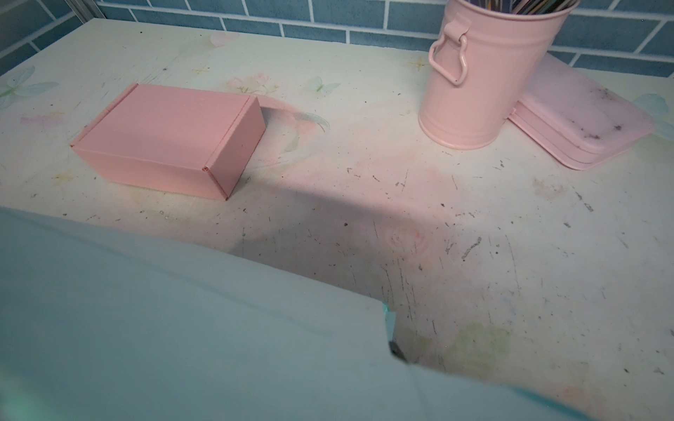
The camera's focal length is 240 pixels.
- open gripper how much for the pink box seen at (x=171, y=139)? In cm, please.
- 11.3cm
